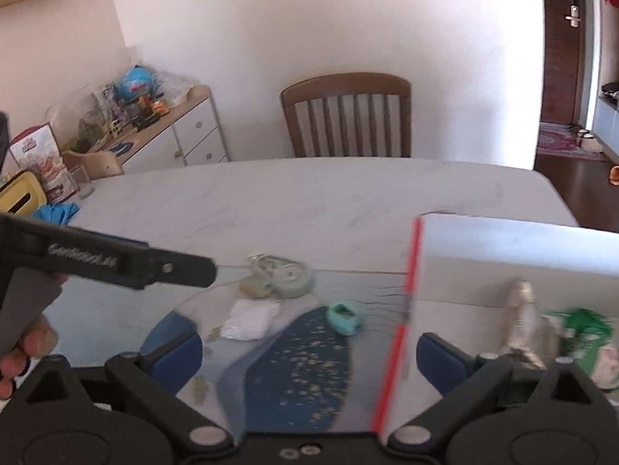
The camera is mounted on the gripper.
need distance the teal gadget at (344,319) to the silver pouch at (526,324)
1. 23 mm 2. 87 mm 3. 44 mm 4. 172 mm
4
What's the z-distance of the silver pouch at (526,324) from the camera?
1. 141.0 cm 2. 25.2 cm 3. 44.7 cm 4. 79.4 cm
2
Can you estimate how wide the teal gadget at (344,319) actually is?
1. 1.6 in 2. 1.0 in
1
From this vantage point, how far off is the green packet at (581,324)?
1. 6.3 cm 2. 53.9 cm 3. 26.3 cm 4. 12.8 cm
3
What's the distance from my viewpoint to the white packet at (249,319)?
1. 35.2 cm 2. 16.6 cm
1
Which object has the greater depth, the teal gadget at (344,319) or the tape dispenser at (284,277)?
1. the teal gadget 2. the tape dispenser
2
